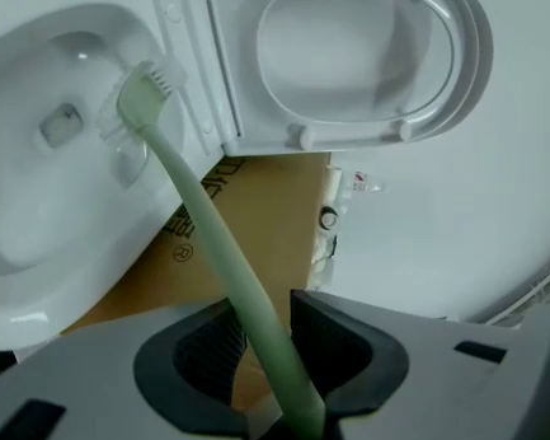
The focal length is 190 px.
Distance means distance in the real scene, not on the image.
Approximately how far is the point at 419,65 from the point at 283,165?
376mm

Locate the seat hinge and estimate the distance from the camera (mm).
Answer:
(197, 46), 226 mm

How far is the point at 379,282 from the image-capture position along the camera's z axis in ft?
3.83

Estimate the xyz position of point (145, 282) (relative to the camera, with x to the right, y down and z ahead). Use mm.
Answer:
(-201, 103, 264)

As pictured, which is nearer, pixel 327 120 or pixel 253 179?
pixel 327 120

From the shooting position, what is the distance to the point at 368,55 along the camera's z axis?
266mm

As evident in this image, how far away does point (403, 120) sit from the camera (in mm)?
297

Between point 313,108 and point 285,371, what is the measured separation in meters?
0.42

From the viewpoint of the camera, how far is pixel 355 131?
13.44 inches

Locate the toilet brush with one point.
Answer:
(207,237)

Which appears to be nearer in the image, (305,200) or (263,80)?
(263,80)

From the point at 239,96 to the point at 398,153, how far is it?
576 mm

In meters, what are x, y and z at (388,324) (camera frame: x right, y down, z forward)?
(0.046, 0.044, 0.069)

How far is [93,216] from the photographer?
0.632ft

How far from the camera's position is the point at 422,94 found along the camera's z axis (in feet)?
0.98

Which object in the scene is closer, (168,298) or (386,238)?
(168,298)

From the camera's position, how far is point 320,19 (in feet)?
0.74

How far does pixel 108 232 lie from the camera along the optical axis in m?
0.21

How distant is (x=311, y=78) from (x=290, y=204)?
26.1 centimetres
